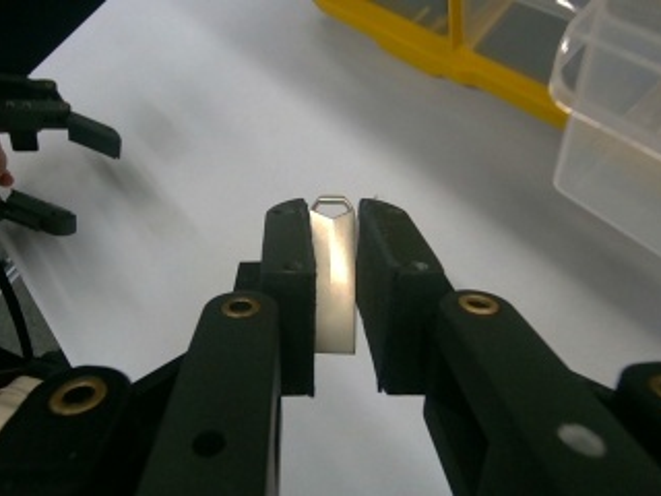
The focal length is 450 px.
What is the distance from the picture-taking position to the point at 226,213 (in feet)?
1.104

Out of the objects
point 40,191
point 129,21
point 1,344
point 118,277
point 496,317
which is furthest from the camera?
point 1,344

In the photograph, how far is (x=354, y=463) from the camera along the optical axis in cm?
25.2

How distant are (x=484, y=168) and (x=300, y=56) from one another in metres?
0.182

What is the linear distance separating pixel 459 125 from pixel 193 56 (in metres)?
0.256

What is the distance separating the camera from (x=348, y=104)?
13.44 inches

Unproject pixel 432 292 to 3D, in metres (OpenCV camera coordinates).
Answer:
(0.018, 0.008, 0.080)

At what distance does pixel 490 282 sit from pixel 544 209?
0.055m

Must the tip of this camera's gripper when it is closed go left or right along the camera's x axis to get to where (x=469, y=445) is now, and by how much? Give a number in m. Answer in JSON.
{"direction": "right", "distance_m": 0.020}

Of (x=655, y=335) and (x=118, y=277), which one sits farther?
(x=118, y=277)

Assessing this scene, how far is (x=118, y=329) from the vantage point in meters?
0.326

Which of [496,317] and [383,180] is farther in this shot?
[383,180]

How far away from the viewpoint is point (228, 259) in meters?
0.322

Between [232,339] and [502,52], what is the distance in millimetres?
276

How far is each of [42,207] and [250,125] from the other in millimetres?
165

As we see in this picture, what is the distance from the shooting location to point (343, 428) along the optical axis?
260 millimetres

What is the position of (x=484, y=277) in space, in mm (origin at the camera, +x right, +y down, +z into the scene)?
(90, 18, 271)

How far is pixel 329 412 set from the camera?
26.6 cm

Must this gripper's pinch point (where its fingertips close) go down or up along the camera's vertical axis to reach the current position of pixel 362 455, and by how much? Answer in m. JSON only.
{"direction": "down", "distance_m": 0.110}

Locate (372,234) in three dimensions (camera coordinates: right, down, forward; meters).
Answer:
(0.008, -0.003, 0.091)

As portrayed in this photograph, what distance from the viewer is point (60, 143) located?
1.369ft

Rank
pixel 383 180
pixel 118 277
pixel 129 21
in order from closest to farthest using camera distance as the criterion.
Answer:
1. pixel 383 180
2. pixel 118 277
3. pixel 129 21

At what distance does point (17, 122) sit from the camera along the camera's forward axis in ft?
0.990

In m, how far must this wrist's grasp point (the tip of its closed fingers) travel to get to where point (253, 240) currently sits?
0.217

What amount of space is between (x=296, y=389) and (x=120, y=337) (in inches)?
11.17

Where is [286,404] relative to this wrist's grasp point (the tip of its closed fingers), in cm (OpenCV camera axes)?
(-2.9, 8.9, 16.1)
